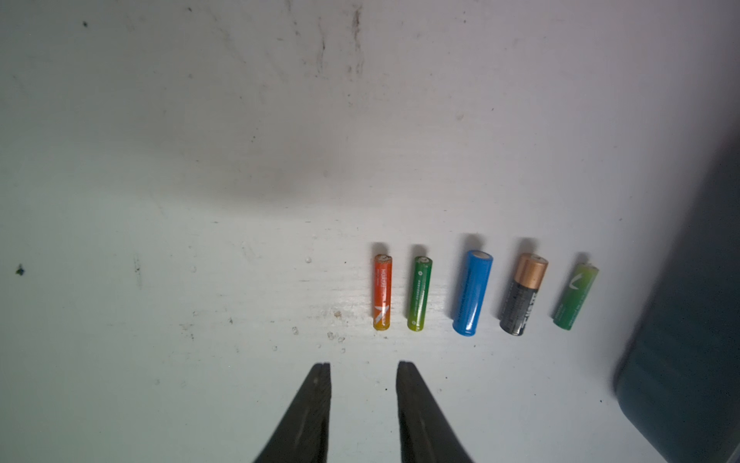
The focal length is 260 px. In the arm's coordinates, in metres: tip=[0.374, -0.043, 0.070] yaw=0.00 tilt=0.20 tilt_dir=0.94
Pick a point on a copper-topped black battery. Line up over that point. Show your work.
Copper-topped black battery: at (522, 298)
Going straight down, the gripper lands at: (355, 286)
Error right in the image ≈ 0.100 m
Error up in the image ≈ -0.009 m
Image right, in the arm's axes = (cos(yaw), sin(yaw)) = (cos(0.00), sin(0.00)) = (1.000, 0.000)
Image up, in the arm's axes = (-sin(yaw), cos(yaw)) = (0.000, 1.000)
Move = error right * image right + error up * image up = 0.100 * (1.000, 0.000) + (-0.009) * (0.000, 1.000) = (0.100, -0.009) m
New position = tip + move = (0.374, -0.043) + (0.100, -0.009) = (0.474, -0.052) m
Distance to move = sqrt(0.100^2 + (-0.009)^2) = 0.100 m
Lined up before moving (within 0.02 m)? 0.100 >= 0.02, so no
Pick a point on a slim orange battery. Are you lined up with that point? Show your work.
Slim orange battery: at (382, 292)
Going straight down, the gripper lands at: (355, 286)
Error right in the image ≈ 0.015 m
Error up in the image ≈ 0.001 m
Image right, in the arm's axes = (cos(yaw), sin(yaw)) = (cos(0.00), sin(0.00)) = (1.000, 0.000)
Image up, in the arm's axes = (-sin(yaw), cos(yaw)) = (0.000, 1.000)
Move = error right * image right + error up * image up = 0.015 * (1.000, 0.000) + 0.001 * (0.000, 1.000) = (0.015, 0.001) m
New position = tip + move = (0.374, -0.043) + (0.015, 0.001) = (0.389, -0.042) m
Distance to move = sqrt(0.015^2 + 0.001^2) = 0.015 m
Lined up (within 0.02 m)? 0.015 < 0.02, so yes
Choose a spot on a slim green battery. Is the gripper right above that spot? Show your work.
Slim green battery: at (419, 294)
Going straight down, the gripper lands at: (355, 286)
Error right in the image ≈ 0.036 m
Error up in the image ≈ -0.002 m
Image right, in the arm's axes = (cos(yaw), sin(yaw)) = (cos(0.00), sin(0.00)) = (1.000, 0.000)
Image up, in the arm's axes = (-sin(yaw), cos(yaw)) = (0.000, 1.000)
Move = error right * image right + error up * image up = 0.036 * (1.000, 0.000) + (-0.002) * (0.000, 1.000) = (0.036, -0.002) m
New position = tip + move = (0.374, -0.043) + (0.036, -0.002) = (0.410, -0.045) m
Distance to move = sqrt(0.036^2 + (-0.002)^2) = 0.036 m
Lined up (within 0.02 m)? 0.036 >= 0.02, so no
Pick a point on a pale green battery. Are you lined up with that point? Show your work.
Pale green battery: at (575, 296)
Going straight down, the gripper lands at: (355, 286)
Error right in the image ≈ 0.140 m
Error up in the image ≈ -0.013 m
Image right, in the arm's axes = (cos(yaw), sin(yaw)) = (cos(0.00), sin(0.00)) = (1.000, 0.000)
Image up, in the arm's axes = (-sin(yaw), cos(yaw)) = (0.000, 1.000)
Move = error right * image right + error up * image up = 0.140 * (1.000, 0.000) + (-0.013) * (0.000, 1.000) = (0.140, -0.013) m
New position = tip + move = (0.374, -0.043) + (0.140, -0.013) = (0.514, -0.056) m
Distance to move = sqrt(0.140^2 + (-0.013)^2) = 0.141 m
Lined up (within 0.02 m)? 0.141 >= 0.02, so no
